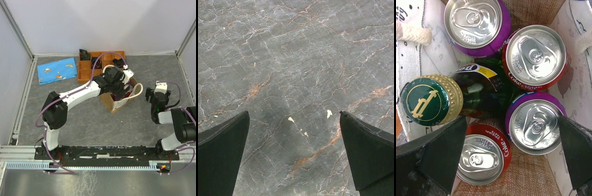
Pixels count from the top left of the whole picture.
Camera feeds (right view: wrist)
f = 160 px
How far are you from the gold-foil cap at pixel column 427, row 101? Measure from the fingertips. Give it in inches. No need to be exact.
3 inches
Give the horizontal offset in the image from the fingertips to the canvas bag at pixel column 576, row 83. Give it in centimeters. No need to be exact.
7 centimeters to the right
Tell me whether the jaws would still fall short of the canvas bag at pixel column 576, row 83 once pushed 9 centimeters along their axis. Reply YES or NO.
NO
